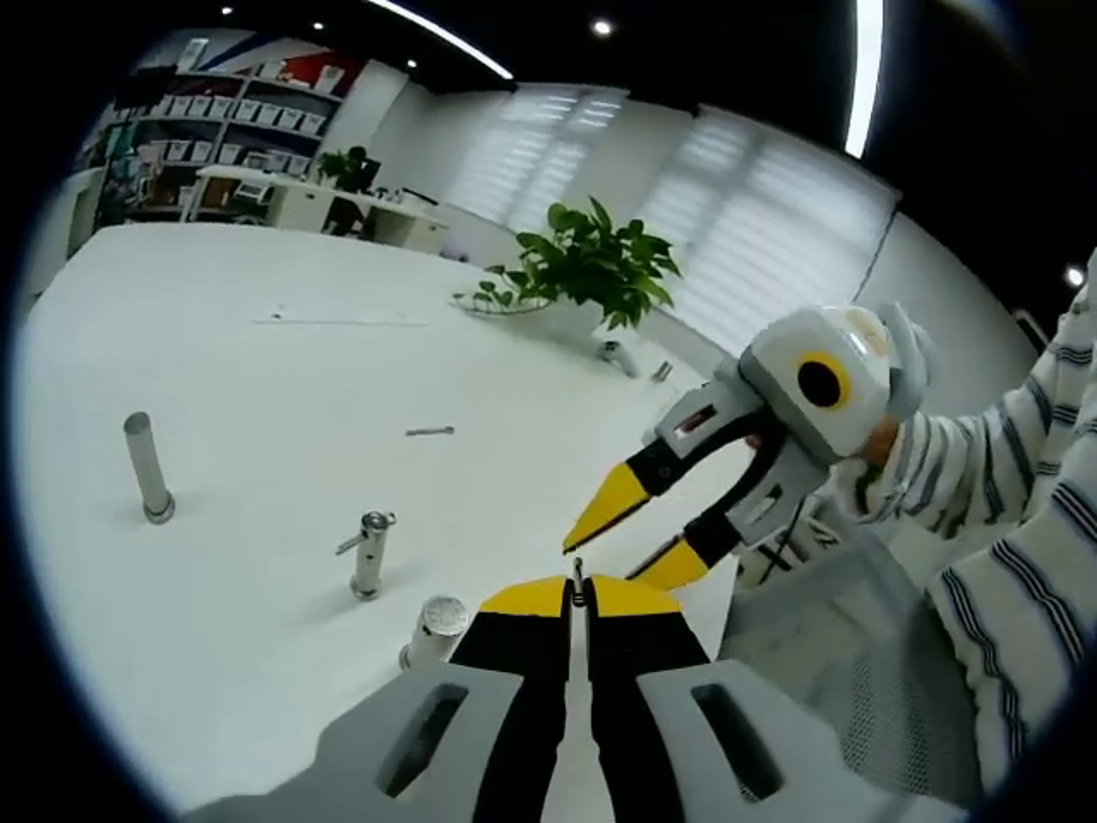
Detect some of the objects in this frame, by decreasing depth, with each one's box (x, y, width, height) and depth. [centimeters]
white window blind: [447, 89, 175, 142]; 281.2 cm
white window blind: [639, 111, 256, 244]; 196.2 cm
green potted plant: [315, 151, 45, 38]; 192.6 cm
white desk: [180, 165, 269, 89]; 164.5 cm
green potted plant: [454, 197, 226, 134]; 75.8 cm
silver metal cylinder: [350, 511, 46, 89]; 15.9 cm
silver metal cylinder: [399, 595, 72, 75]; 12.1 cm

